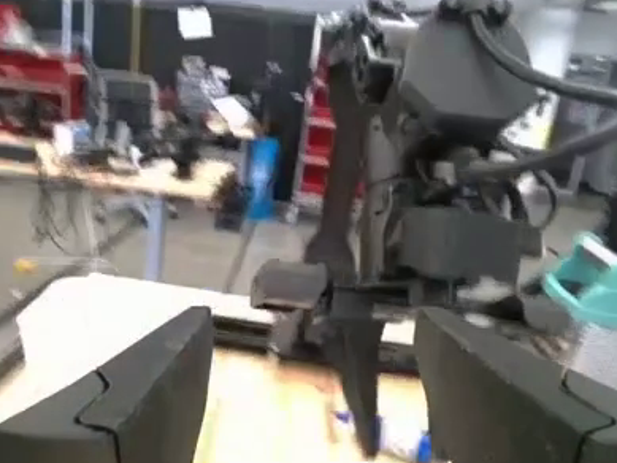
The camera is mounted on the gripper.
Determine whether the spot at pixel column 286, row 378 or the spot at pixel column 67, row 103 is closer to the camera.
the spot at pixel column 286, row 378
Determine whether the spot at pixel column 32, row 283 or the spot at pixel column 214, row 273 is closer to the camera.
the spot at pixel column 32, row 283
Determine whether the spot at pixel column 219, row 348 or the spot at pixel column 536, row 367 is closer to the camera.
the spot at pixel column 536, row 367
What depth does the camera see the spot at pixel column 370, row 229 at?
12.0 inches
